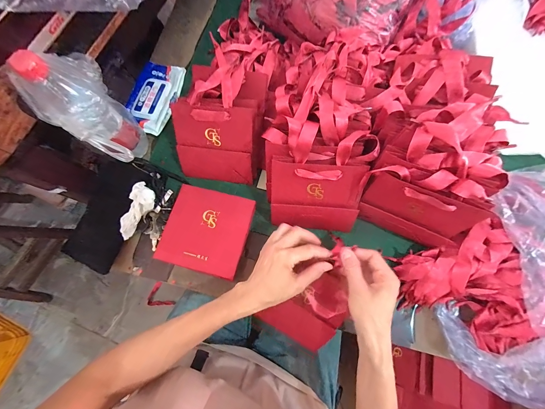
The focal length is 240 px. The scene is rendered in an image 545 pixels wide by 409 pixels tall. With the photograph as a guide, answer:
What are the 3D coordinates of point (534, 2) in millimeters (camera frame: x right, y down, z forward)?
(521, -401, 474)

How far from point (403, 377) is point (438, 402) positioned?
8.0 cm

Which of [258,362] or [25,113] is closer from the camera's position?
[25,113]

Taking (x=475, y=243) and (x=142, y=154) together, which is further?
(x=142, y=154)

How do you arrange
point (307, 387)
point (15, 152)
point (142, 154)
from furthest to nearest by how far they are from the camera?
1. point (142, 154)
2. point (307, 387)
3. point (15, 152)

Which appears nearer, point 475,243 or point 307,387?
point 475,243

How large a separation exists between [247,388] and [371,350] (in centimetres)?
20.9

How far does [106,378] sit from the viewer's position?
281mm

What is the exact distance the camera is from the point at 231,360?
1.357ft

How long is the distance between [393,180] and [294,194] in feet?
0.469

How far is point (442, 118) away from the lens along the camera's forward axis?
330 millimetres

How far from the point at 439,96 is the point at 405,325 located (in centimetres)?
35.9

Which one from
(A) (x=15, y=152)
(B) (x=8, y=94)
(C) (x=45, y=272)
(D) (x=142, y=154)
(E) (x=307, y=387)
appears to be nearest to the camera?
(B) (x=8, y=94)

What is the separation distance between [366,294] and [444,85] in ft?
1.035

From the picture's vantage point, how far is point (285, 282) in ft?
1.045

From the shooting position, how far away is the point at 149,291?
88.3cm

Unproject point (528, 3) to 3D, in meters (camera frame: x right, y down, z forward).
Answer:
(0.503, -0.394, 0.470)

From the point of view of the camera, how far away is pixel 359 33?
0.423m

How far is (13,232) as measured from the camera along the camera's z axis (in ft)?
2.402

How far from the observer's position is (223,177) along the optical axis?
455 millimetres

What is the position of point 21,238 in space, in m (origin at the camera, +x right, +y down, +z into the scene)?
(-0.789, 0.107, 0.751)

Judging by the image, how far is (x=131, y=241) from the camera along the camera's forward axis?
446 mm

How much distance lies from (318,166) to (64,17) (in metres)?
0.406
